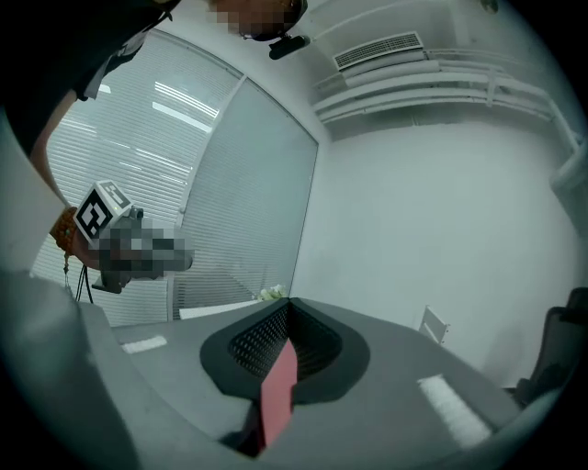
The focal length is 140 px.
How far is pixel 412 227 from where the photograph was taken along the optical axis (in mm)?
990

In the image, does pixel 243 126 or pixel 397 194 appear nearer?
pixel 243 126

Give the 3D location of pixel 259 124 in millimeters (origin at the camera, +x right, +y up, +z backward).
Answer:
(-265, 871, -932)

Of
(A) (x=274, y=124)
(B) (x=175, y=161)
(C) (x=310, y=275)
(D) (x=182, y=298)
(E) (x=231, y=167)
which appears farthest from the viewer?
(C) (x=310, y=275)

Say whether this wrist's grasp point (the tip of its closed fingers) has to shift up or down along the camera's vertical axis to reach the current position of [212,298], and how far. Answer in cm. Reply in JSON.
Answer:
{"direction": "down", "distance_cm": 38.1}

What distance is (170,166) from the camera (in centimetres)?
55.8

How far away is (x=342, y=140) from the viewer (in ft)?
5.422

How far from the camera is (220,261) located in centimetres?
83.4

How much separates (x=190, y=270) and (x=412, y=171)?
197.3 centimetres

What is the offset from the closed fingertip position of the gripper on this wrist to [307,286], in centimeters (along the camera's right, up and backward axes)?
(17.0, -55.1, -139.9)

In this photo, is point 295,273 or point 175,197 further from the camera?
point 295,273

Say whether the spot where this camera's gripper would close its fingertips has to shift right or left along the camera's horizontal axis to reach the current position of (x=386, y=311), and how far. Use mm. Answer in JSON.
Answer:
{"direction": "right", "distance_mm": 809}

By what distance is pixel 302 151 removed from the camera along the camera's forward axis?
52.65 inches

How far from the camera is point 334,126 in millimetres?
1782

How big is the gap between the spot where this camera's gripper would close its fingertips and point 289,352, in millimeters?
447

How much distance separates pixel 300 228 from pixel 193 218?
96.8 centimetres

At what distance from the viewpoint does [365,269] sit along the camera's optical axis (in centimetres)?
118.0

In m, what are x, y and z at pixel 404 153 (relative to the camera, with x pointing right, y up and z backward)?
(1.166, 0.831, -1.105)

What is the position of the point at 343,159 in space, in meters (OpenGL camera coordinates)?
(0.636, 0.938, -1.588)

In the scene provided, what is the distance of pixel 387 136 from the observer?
1248mm

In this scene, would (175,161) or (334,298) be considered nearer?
(175,161)

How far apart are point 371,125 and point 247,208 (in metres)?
1.870

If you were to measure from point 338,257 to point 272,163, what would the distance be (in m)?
1.079

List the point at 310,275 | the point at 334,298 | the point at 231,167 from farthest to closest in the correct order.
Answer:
the point at 310,275, the point at 334,298, the point at 231,167

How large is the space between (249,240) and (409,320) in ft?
4.759

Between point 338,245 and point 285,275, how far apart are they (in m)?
0.622

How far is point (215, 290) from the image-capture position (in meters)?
0.814
